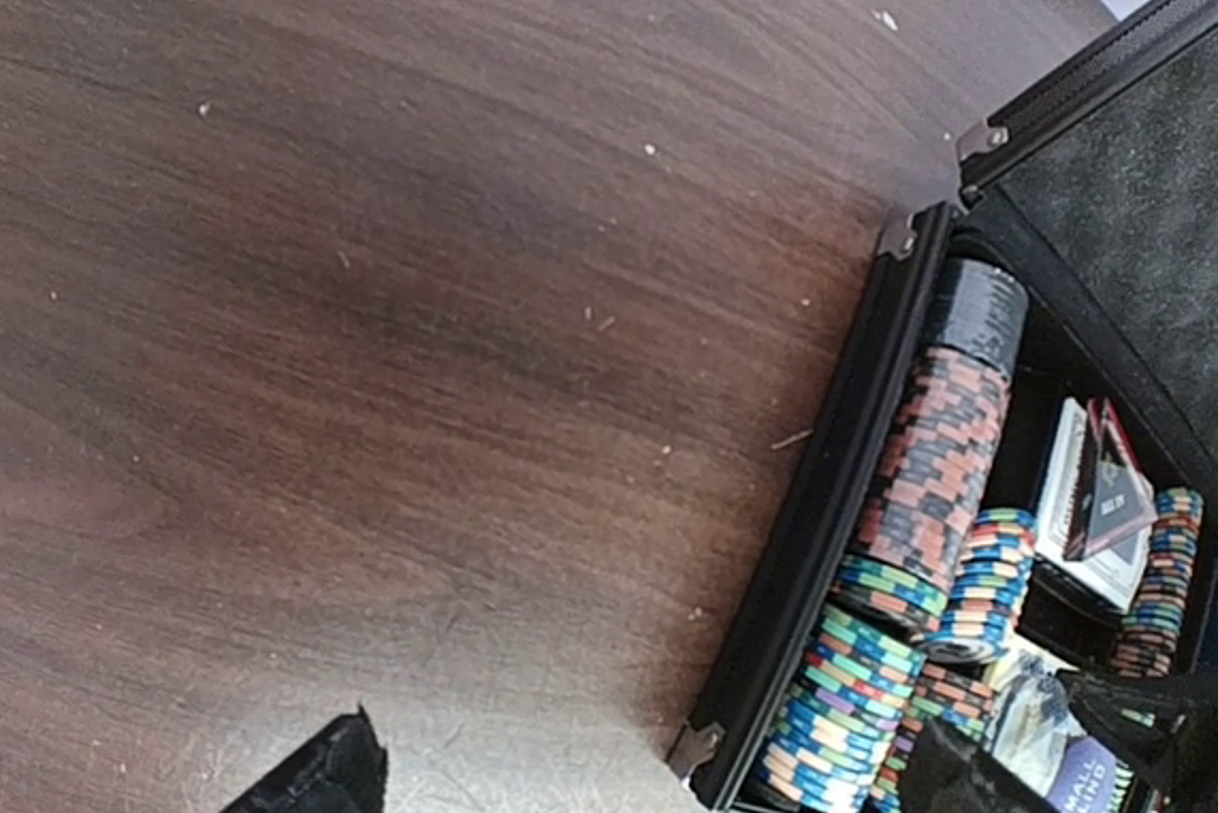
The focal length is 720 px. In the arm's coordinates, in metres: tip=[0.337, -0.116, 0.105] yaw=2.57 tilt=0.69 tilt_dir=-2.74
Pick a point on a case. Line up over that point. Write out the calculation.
Case: at (1131, 184)
Going straight down, the gripper lands at: (489, 633)
Gap right in the picture ≈ 0.195 m
Gap up in the picture ≈ 0.140 m
Picture right, in the arm's axes = (cos(yaw), sin(yaw)) = (cos(2.57), sin(2.57)) = (-0.841, 0.541)
Picture up, in the arm's axes = (-sin(yaw), cos(yaw)) = (-0.541, -0.841)
Move = gap right × picture right + gap up × picture up = 0.195 × (-0.841, 0.541) + 0.140 × (-0.541, -0.841) = (-0.240, -0.012) m
Goal = tip + move = (0.337, -0.116) + (-0.240, -0.012) = (0.097, -0.128) m
Length of the move = √((-0.240)² + (-0.012)²) = 0.240 m
Lined up before the move (within 0.02 m)? 0.240 ≥ 0.02, so no
